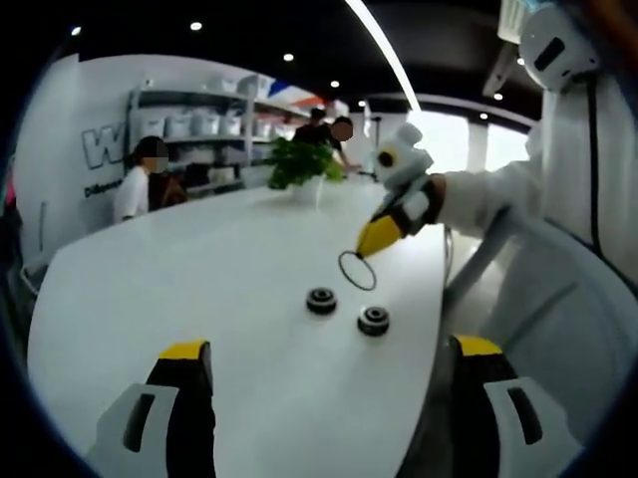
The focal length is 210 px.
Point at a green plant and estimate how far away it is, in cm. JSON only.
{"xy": [297, 161], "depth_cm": 82.2}
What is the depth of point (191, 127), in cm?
162.0
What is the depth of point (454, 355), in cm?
8.3
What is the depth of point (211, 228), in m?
0.59
